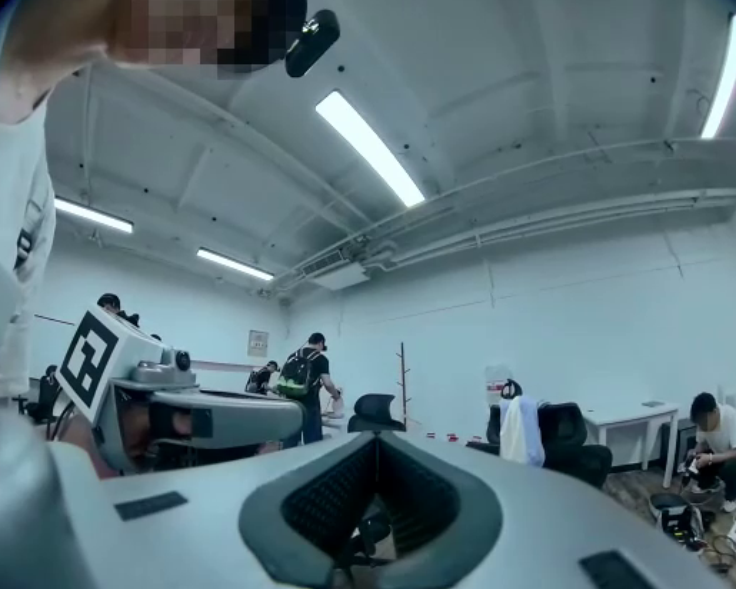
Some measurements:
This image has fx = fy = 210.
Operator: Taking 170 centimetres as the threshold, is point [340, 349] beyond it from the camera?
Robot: yep
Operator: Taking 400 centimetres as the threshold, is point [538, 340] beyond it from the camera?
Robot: nope
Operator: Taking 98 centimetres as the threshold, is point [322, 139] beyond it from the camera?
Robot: yep
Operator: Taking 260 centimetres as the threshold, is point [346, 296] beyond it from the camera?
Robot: yep
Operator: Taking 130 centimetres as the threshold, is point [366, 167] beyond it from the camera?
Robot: yep
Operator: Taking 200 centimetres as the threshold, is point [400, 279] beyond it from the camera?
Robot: yep
